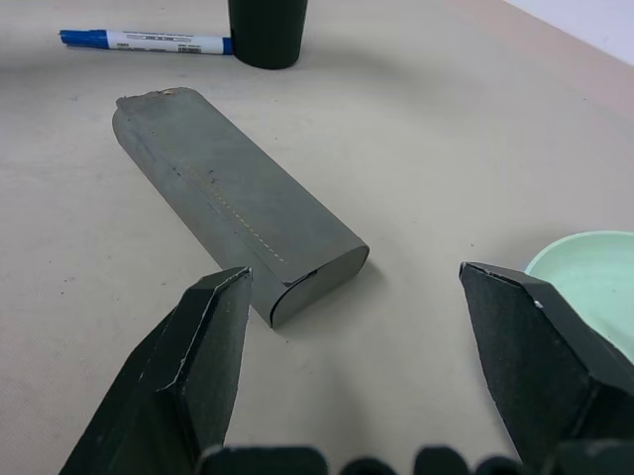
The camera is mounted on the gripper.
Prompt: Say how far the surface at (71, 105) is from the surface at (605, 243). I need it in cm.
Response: 30.5

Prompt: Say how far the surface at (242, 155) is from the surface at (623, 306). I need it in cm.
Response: 20.4

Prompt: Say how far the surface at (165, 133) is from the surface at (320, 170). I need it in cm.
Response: 8.8

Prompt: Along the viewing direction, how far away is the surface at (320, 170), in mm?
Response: 232

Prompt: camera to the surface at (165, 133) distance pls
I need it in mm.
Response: 185

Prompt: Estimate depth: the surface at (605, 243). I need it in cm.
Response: 19.1

